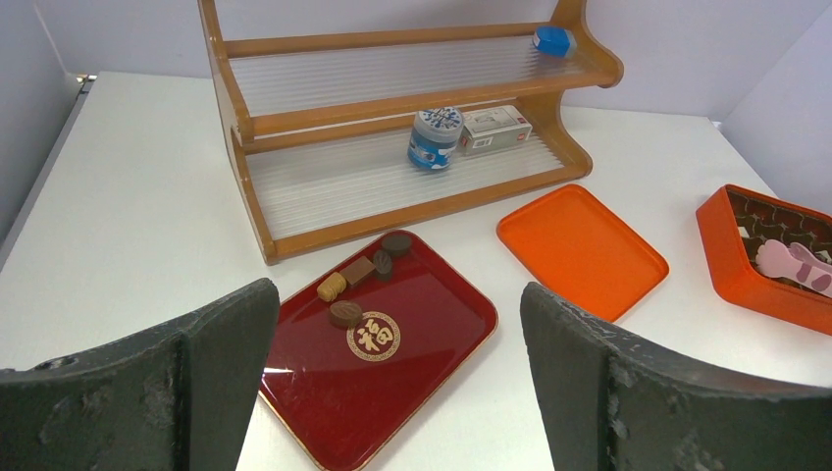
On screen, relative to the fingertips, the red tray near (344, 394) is lower.
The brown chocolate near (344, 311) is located 306 mm from the end effector's fingertips.
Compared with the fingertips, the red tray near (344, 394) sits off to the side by 61 mm to the left.
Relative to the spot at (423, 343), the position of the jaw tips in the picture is higher.
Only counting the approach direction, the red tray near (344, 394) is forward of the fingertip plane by 56 mm.
